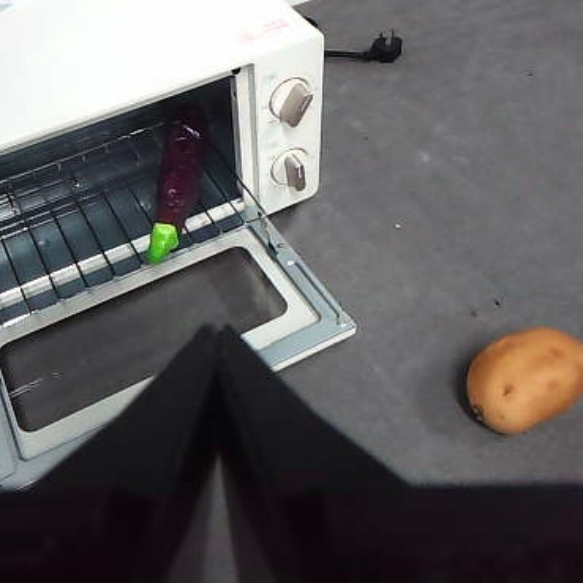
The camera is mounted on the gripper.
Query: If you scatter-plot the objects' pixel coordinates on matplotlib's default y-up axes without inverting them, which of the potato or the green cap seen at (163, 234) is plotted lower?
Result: the green cap
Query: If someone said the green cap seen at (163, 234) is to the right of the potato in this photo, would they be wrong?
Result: yes
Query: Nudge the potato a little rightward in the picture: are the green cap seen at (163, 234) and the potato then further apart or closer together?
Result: further apart
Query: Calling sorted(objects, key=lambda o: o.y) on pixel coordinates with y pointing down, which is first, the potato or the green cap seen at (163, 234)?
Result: the green cap
